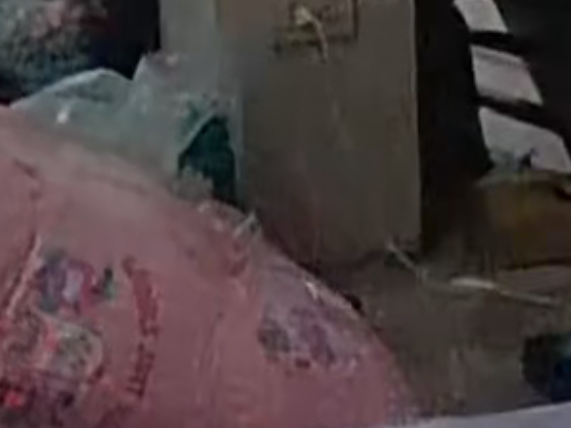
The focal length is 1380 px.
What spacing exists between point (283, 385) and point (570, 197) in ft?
3.289

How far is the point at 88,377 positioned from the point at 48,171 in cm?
16.4

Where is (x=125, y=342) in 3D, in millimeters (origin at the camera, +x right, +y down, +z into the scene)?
(-123, 99, 1054)

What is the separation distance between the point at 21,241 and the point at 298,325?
10.24 inches

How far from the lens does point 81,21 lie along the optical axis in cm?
227.3

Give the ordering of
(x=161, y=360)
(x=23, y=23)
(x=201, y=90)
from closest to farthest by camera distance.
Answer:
1. (x=161, y=360)
2. (x=201, y=90)
3. (x=23, y=23)

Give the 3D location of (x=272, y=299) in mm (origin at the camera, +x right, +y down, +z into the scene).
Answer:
(-11, 70, 1146)

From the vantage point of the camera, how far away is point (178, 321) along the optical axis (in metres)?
1.082

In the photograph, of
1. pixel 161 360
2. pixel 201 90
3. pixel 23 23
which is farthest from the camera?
pixel 23 23

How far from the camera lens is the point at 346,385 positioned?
1.151 meters

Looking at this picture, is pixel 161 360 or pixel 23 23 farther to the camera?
pixel 23 23

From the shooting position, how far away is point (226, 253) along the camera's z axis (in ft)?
3.782

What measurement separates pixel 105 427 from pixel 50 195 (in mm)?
185

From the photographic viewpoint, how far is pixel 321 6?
5.939ft

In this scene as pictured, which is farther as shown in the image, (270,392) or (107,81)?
(107,81)

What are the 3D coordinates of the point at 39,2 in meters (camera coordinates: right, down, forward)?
(-0.413, -0.356, 2.295)

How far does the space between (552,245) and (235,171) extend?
0.556 m

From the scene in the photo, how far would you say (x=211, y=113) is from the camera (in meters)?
1.619

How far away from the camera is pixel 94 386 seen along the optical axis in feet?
3.424

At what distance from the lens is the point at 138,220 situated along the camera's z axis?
1.084 metres

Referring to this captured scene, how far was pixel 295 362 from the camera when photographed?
1137 millimetres

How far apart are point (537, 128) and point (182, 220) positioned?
1367mm
